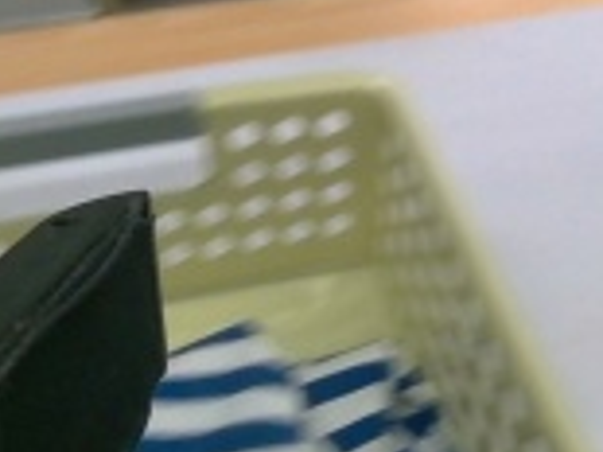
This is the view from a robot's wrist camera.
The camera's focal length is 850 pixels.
how far away is the spot at pixel (x=375, y=87) from the camera in this shot
Use meters. Format: JSON
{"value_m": 0.282}
Give the depth of the spot at pixel (x=274, y=407) relative to the camera. Use meters. Format: JSON
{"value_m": 0.253}
need distance the spot at pixel (x=449, y=379) to the spot at pixel (x=394, y=364)
Use meters. Format: JSON
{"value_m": 0.031}
